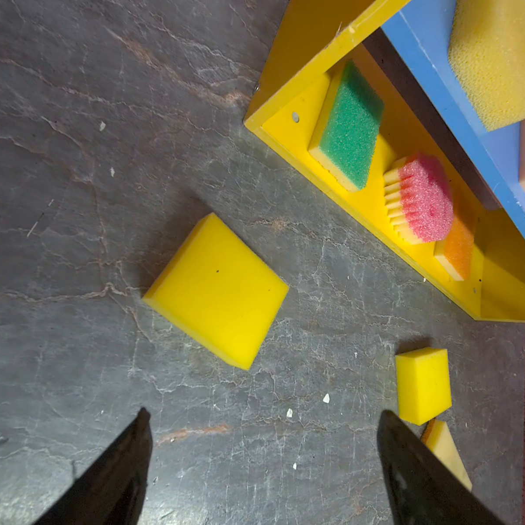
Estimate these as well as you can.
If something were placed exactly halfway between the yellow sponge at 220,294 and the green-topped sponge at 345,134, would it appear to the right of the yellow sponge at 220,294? yes
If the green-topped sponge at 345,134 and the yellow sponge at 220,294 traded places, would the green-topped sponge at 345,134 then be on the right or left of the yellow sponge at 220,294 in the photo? left
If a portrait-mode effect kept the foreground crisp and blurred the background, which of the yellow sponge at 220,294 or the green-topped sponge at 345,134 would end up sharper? the yellow sponge
